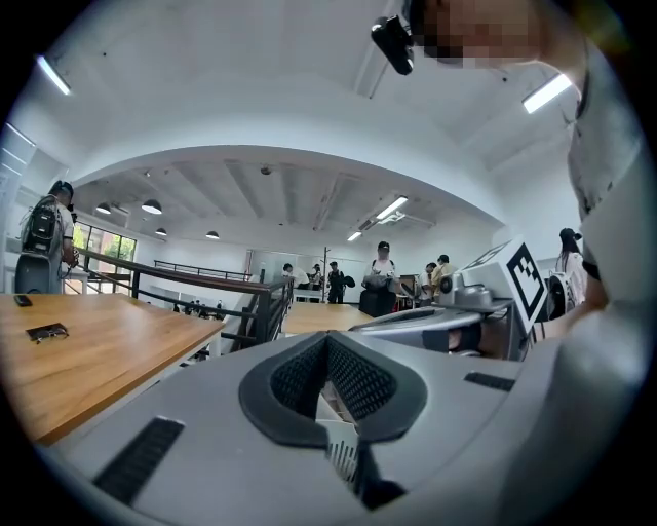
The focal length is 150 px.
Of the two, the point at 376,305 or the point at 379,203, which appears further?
the point at 379,203

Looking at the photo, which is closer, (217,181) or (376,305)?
(376,305)

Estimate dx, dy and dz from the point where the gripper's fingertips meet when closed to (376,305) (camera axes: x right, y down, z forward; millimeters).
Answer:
(509, 436, 1427)

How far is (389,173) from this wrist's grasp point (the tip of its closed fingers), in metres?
1.65

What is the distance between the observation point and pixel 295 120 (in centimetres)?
122.4

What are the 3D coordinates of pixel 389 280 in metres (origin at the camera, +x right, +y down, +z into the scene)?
(0.677, 0.239, 1.590)

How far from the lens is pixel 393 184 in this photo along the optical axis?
5.009 feet

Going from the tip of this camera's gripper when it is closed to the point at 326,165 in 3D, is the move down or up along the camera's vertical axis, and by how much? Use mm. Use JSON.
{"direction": "up", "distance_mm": 955}

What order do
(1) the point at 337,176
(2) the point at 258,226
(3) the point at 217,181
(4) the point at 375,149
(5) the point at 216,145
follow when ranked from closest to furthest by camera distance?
(5) the point at 216,145
(4) the point at 375,149
(1) the point at 337,176
(3) the point at 217,181
(2) the point at 258,226

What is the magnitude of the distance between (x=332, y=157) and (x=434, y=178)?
1197 millimetres

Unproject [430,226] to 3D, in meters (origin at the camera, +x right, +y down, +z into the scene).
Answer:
(2.981, -0.929, 3.910)

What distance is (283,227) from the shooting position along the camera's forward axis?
6.04 m

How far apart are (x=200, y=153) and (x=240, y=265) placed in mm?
5187

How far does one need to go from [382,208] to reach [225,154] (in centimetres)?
413.7

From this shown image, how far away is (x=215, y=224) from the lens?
5.58 m

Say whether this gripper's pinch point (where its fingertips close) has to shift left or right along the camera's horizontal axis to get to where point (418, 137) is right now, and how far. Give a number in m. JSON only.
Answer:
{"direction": "right", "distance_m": 1.168}

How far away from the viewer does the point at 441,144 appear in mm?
1598

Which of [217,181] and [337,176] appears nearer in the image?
[337,176]

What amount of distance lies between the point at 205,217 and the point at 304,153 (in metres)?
6.61

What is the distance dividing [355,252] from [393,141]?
5.11m

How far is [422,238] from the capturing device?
4.20 m

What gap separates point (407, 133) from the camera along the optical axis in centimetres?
147.6

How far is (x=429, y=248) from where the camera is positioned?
3864mm

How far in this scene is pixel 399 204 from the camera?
324.5cm

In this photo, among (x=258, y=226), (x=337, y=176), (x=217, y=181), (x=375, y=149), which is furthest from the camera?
(x=258, y=226)

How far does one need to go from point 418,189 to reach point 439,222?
2897 mm

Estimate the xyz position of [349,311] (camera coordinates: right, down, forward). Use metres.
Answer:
(0.251, 0.583, 1.638)
